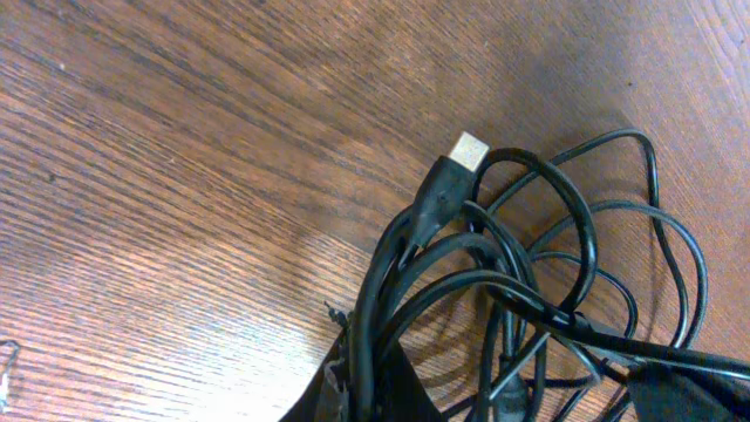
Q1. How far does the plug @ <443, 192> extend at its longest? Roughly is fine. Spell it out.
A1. Twenty-nine millimetres.

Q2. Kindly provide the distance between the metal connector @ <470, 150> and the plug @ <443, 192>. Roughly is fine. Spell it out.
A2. Twelve millimetres.

